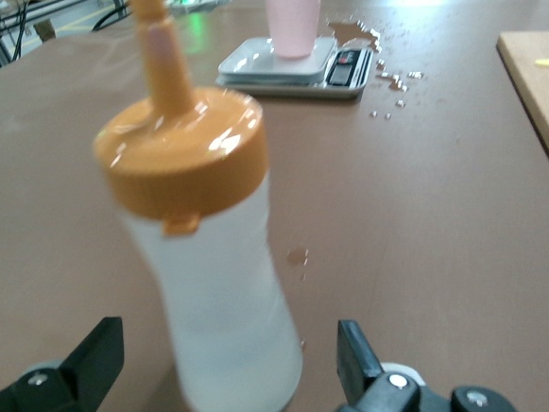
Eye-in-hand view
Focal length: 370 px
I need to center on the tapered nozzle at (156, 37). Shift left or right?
To grasp the tapered nozzle at (156, 37), the jaws have to slide left.
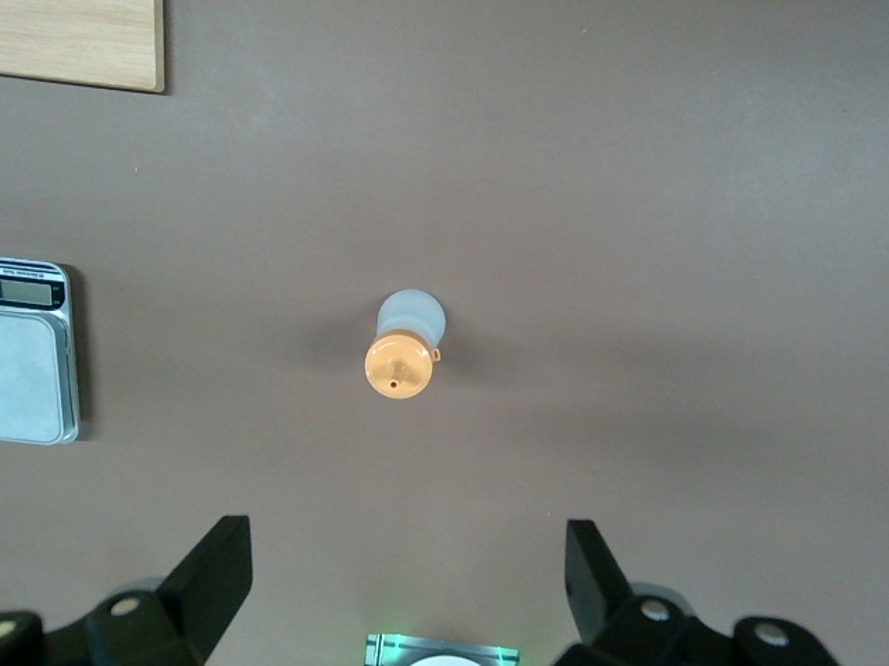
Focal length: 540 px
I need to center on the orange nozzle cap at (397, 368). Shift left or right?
To grasp the orange nozzle cap at (397, 368), the jaws have to slide left.
